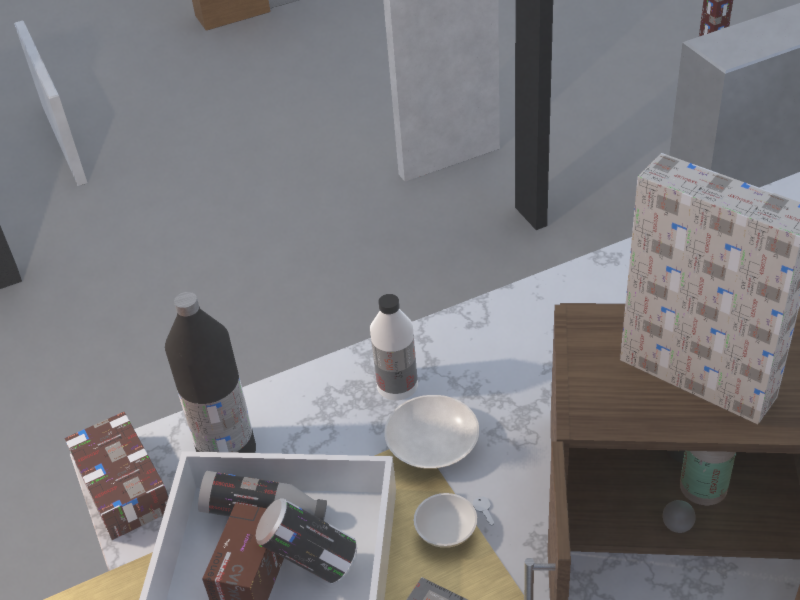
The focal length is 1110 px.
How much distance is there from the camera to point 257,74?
417.8cm

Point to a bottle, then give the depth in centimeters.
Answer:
(393,350), 164.3 centimeters

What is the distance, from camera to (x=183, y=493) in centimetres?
155.4

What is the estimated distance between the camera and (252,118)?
13.006 feet

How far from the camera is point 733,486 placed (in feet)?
5.049

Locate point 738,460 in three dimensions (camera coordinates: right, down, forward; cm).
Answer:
(47.8, 22.7, 157.1)

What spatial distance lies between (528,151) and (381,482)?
1.864 meters

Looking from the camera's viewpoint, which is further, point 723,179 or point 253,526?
point 253,526

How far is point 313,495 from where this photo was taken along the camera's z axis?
1592 millimetres

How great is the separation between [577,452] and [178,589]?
1.929 feet

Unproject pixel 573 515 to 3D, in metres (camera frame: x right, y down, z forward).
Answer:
(0.237, 0.295, 1.522)

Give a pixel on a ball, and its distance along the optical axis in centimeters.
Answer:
(679, 516), 146.3 centimeters

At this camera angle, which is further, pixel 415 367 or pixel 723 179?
pixel 415 367

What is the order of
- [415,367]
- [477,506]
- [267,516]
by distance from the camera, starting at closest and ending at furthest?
[267,516]
[477,506]
[415,367]

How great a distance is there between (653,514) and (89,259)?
2377mm

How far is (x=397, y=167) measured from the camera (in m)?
3.691

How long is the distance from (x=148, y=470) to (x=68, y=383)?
1.597 metres

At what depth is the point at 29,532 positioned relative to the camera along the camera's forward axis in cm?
271.1

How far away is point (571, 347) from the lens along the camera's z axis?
1.451 m
